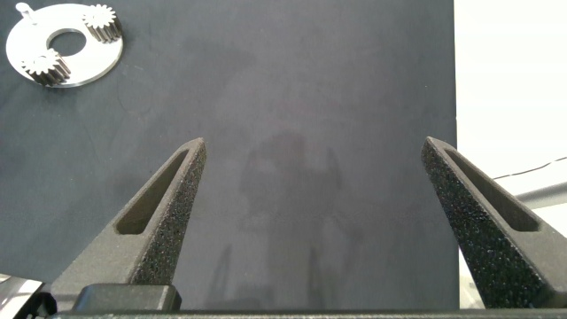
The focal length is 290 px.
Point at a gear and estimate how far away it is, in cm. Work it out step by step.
Pixel: (101, 20)
Edges: (89, 29), (116, 16)
Size in pixels = sqrt((116 - 89)^2 + (29 - 16)^2) = 30 px
True size ≈ 4.0 cm
Distance = focal length * true size / size in pixels = 290 * 4.0 / 30 = 38.7 cm
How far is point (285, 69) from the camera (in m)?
0.436
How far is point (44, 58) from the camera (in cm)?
35.3
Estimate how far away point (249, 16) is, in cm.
46.6
